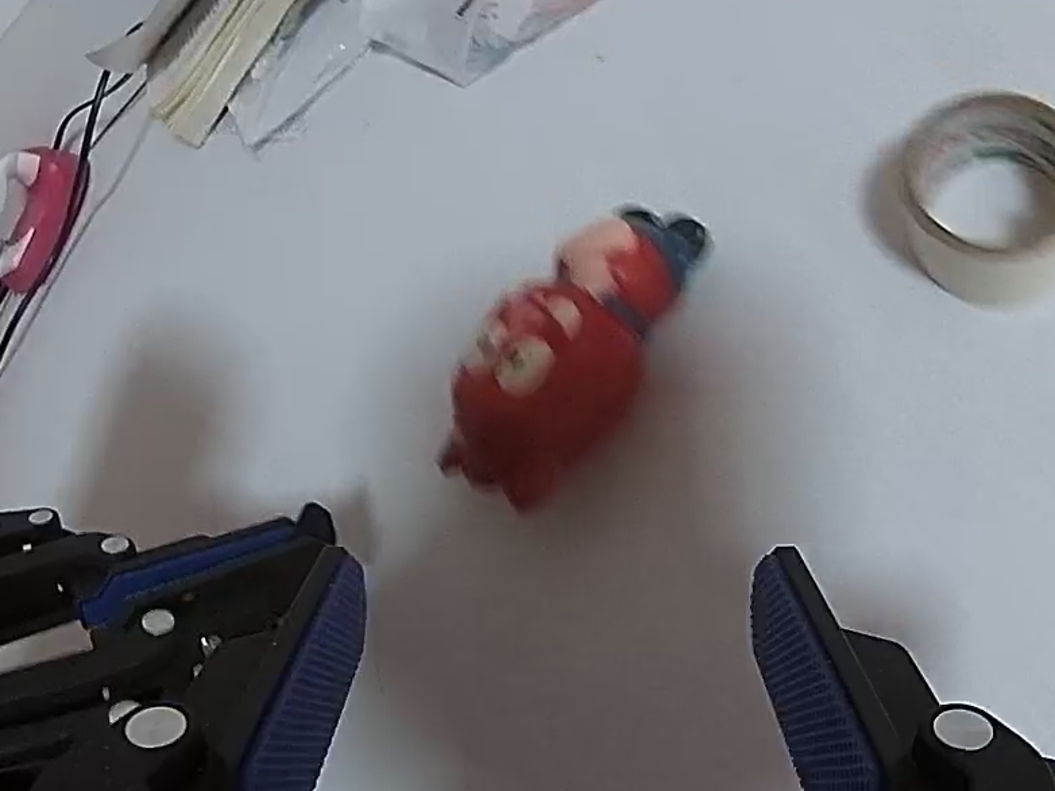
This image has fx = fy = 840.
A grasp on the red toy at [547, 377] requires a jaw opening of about 3.8 centimetres.
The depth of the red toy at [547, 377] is 18.3 centimetres.
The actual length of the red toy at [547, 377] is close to 7.5 centimetres.
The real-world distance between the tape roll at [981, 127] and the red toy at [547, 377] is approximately 11.7 centimetres.
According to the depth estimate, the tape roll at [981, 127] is 16.9 centimetres from the camera.
